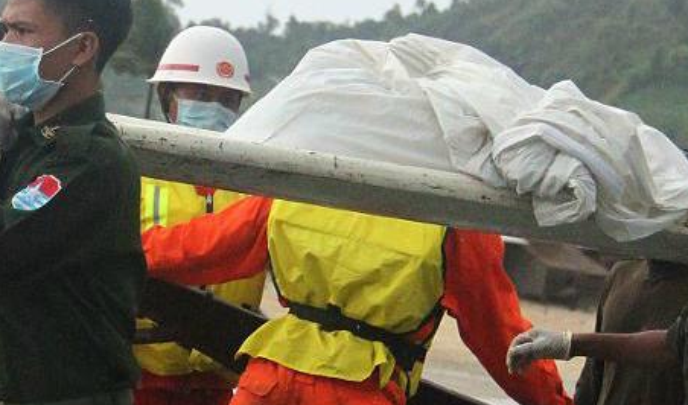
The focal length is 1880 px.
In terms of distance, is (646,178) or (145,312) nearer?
(646,178)

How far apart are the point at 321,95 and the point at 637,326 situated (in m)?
2.43

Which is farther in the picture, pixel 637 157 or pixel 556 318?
pixel 556 318

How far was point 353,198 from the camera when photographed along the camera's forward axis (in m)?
4.32

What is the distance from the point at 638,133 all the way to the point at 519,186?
1.31 ft

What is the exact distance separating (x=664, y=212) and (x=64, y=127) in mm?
1431

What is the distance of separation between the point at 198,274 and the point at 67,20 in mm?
1534

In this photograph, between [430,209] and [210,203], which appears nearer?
[430,209]

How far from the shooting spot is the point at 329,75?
4831 mm

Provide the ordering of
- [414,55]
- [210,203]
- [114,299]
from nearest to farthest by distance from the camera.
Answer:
[114,299] → [414,55] → [210,203]

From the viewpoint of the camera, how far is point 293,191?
169 inches

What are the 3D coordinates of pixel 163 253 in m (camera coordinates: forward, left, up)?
(5.67, 0.54, -0.15)

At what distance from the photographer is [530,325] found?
5.89 meters

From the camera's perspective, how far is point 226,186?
4320mm

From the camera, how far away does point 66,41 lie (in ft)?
14.0

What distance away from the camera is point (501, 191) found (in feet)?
14.6

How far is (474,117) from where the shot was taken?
4.60 m

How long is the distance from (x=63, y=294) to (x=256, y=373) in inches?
56.0

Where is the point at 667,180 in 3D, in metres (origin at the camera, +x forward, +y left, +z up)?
(4.51, -0.78, 0.05)

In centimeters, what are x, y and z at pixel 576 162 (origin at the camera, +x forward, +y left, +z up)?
(439, -54, 9)

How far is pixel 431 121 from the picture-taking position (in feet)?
15.3

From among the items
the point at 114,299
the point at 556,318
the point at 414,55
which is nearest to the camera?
the point at 114,299

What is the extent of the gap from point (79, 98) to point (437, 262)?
4.82 ft
